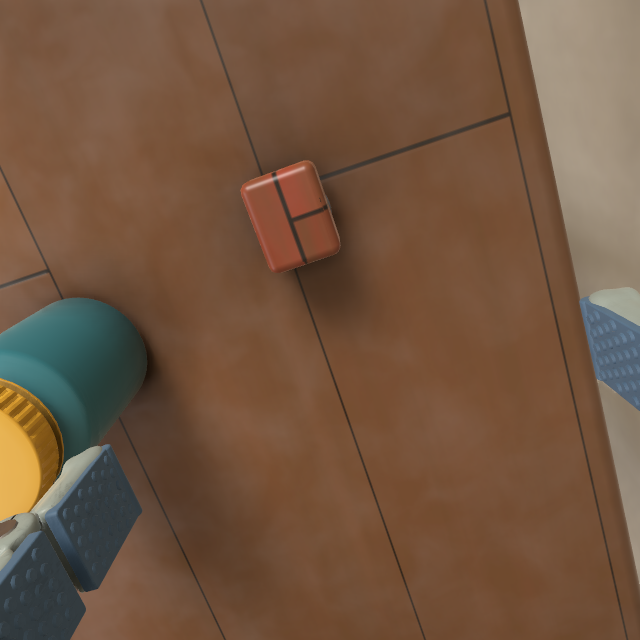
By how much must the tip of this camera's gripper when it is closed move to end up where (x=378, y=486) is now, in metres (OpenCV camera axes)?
(0.031, 0.085, 0.221)

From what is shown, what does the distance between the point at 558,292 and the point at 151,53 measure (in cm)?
26.7

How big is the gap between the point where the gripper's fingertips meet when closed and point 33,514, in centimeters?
8.5

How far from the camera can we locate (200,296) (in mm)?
352

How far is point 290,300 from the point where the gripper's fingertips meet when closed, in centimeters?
18.9

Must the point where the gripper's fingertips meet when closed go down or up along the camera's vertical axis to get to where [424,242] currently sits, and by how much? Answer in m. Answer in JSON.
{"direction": "up", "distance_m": 0.071}

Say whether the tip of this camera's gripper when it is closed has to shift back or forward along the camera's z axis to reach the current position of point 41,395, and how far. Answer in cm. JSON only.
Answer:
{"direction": "forward", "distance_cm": 8.9}

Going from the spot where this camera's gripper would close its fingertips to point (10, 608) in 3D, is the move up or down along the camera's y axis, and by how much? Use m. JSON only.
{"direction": "down", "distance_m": 0.032}

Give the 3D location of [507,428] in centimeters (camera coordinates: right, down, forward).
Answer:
(12.1, 7.0, 37.6)

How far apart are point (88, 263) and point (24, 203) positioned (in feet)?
0.158

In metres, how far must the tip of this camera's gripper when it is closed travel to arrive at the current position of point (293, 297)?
0.189

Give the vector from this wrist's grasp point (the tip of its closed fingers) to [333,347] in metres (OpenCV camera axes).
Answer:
(0.001, -0.009, 0.192)

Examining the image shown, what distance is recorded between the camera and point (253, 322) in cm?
35.7

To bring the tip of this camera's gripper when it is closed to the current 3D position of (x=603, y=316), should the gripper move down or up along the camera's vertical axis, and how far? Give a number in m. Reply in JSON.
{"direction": "up", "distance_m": 0.027}

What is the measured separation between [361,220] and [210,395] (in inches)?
5.72

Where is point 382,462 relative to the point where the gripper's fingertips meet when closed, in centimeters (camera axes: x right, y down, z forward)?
(3.3, 6.8, 21.6)

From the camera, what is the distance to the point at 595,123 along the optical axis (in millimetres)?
720

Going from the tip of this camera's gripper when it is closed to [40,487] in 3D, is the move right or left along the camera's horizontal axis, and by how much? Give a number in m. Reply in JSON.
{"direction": "left", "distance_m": 0.123}

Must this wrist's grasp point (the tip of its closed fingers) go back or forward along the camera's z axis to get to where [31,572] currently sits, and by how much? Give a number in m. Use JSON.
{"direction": "back", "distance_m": 0.042}

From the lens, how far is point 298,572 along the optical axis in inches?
16.19
